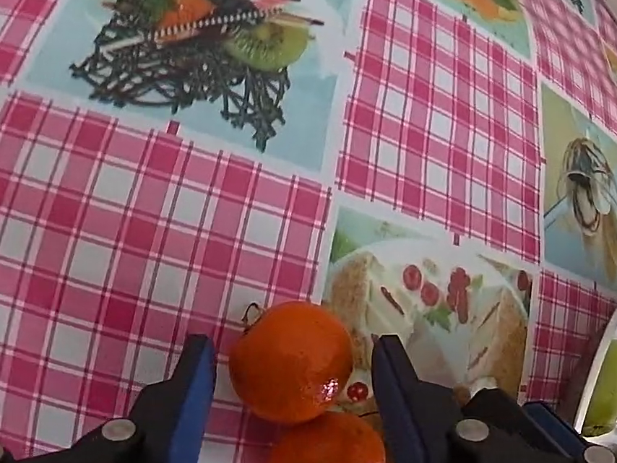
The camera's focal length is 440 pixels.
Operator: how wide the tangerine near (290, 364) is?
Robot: 3.6 centimetres.
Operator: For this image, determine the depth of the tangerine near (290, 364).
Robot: 11.5 centimetres.
